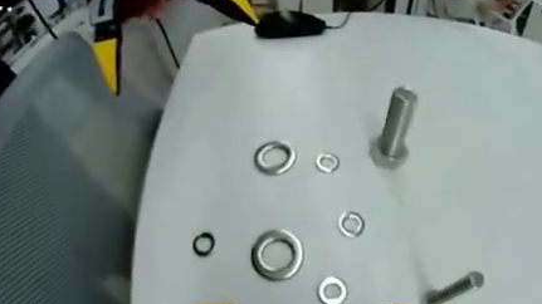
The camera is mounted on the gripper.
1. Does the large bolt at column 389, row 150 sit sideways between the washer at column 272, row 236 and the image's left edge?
no
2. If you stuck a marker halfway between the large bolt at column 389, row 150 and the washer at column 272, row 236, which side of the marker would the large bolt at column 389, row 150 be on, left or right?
right
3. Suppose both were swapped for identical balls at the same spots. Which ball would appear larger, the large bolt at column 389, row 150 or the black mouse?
the large bolt
